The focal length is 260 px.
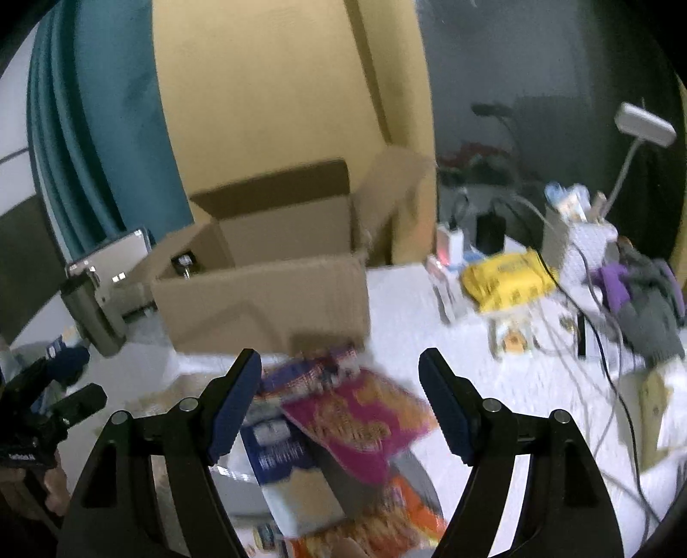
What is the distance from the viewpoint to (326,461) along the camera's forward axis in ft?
0.594

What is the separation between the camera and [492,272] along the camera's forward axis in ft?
0.980

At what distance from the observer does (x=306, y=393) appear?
0.215 m

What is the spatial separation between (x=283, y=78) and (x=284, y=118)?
7.0cm

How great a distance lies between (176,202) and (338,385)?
49.8 centimetres

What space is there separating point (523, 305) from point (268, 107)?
47.7 centimetres

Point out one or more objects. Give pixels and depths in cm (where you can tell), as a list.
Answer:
- orange packet [386,523]
- magenta packet [360,420]: 19.2 cm
- yellow bag [510,279]: 27.5 cm
- blue-and-white packet [284,463]: 16.8 cm
- desk lamp [643,125]
- white holder [577,240]

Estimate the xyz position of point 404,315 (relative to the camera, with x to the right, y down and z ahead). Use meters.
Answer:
(0.090, 0.048, 0.357)

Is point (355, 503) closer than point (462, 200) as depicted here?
Yes

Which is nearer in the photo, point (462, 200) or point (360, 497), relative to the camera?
point (360, 497)

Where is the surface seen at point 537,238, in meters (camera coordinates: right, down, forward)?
(0.414, -0.090, 0.434)

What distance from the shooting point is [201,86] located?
0.992 ft

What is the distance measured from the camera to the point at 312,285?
26.7cm

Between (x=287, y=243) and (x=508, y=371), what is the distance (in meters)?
0.425

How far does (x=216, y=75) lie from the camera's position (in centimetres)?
29.5

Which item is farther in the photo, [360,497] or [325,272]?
[325,272]

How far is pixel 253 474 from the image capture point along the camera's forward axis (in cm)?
16.5

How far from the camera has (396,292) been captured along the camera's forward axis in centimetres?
40.5
